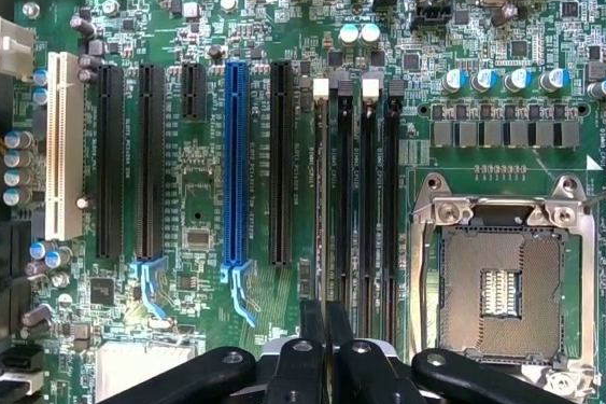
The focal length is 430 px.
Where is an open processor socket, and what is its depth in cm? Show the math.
Pixel: (506, 279)
Edge pixels: (411, 287), (595, 288)
Size in the image = sqrt((595 - 411)^2 + (288 - 287)^2) = 184 px
Actual size ≈ 7.7 cm
Distance from the camera = focal length * actual size / size in the image = 430 * 7.7 / 184 = 18.0 cm
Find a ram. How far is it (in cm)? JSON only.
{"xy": [320, 202], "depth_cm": 18.9}
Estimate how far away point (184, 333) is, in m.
0.199
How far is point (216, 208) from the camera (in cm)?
19.9
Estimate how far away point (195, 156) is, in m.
0.200
